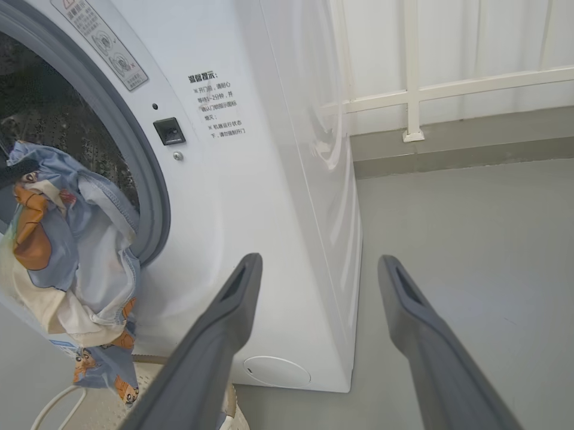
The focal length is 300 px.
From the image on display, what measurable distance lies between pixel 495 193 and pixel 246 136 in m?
0.697

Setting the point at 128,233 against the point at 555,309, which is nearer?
the point at 128,233

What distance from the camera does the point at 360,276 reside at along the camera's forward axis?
23.38 inches

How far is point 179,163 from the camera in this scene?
0.847 ft

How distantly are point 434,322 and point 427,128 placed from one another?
0.946 m

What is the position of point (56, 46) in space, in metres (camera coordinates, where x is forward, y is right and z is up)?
(0.221, -0.168, 0.123)

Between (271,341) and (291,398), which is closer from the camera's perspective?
(271,341)

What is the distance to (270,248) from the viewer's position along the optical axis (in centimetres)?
26.6

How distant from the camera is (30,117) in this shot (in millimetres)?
490

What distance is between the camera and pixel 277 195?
9.03 inches

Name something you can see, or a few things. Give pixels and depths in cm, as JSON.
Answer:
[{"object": "white railing", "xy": [413, 90], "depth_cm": 78.3}]

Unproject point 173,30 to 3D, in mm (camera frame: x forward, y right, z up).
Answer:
(177, -67, 110)

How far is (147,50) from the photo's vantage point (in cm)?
18.9

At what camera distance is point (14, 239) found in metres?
0.293

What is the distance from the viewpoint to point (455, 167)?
0.776m

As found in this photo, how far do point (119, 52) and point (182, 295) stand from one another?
10.45 inches

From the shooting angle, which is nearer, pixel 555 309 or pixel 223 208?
pixel 223 208

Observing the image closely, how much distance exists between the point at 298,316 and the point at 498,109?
89.7 centimetres
